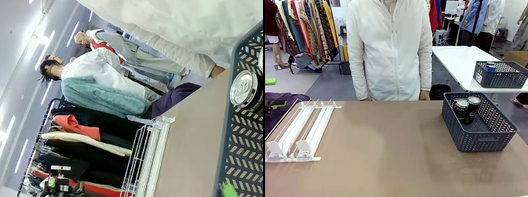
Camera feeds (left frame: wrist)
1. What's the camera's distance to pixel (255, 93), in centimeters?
Approximately 39.9 cm.
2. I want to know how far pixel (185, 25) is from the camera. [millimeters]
The depth is 728 mm.
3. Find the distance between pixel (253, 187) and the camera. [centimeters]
43.2 cm, roughly.
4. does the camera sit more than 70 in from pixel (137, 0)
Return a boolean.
False
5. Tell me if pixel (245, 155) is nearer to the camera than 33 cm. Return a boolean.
False
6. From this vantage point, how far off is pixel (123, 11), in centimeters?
About 77.2 cm from the camera.
